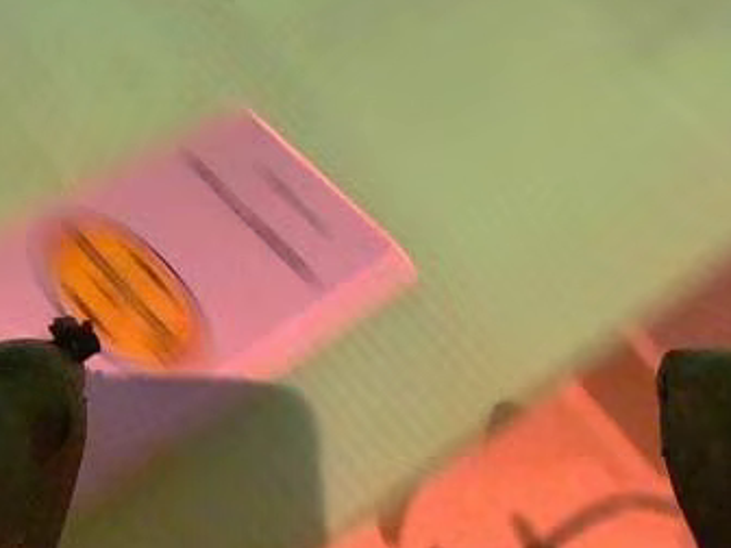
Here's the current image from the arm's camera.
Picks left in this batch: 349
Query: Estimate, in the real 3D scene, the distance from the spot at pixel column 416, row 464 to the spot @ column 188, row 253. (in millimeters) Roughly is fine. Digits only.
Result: 56
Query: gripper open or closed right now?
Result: open
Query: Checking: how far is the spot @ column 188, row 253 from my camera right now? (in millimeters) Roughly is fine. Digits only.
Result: 159
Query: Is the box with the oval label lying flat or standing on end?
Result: lying flat
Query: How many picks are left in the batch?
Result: There are 349 picks left in the batch.
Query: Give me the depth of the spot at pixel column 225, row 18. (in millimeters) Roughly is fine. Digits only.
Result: 197
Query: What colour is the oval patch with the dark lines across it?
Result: The oval patch is orange.
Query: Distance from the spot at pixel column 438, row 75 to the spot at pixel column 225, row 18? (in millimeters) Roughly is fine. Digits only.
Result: 50
